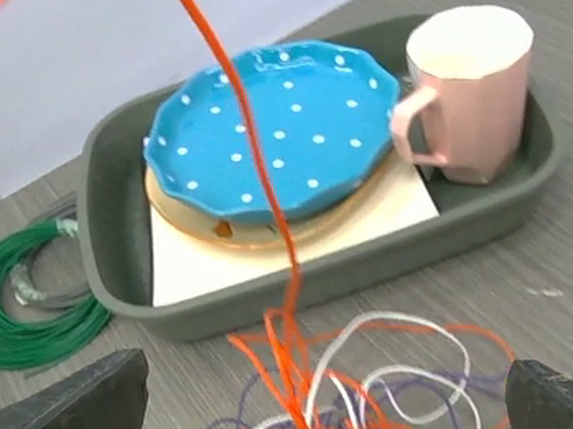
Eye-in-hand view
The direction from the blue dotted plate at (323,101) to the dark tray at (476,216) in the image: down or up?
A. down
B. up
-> A. down
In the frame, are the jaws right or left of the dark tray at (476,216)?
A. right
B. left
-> B. left
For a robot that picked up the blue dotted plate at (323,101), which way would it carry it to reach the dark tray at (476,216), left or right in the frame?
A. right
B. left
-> A. right
